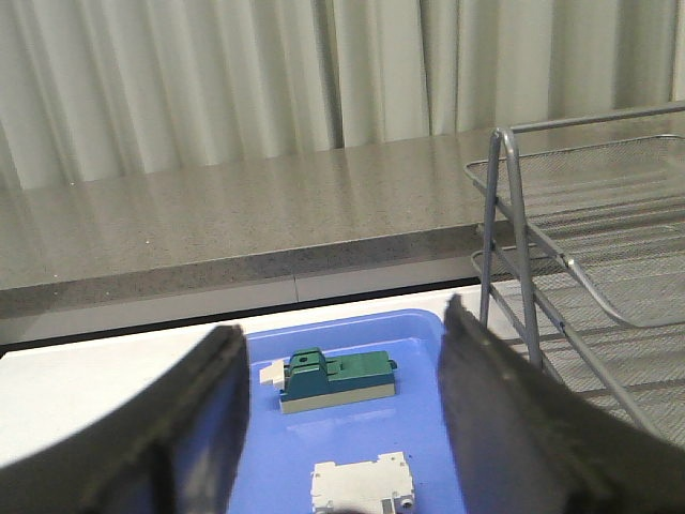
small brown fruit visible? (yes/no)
No

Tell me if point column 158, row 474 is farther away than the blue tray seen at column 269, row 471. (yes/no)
No

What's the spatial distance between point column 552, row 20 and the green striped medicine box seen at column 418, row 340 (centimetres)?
No green striped medicine box visible

